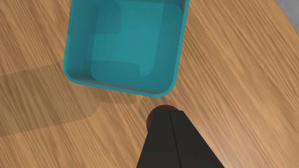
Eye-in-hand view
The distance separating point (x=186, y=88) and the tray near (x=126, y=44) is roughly 95 mm.
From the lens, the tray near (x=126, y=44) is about 175 mm away.
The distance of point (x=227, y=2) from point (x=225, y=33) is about 36 mm.
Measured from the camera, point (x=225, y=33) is 159 mm away.
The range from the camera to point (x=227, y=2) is 159 mm.
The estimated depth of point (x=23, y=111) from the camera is 204 mm.
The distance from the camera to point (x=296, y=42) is 148 mm.
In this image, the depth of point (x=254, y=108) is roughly 156 mm.
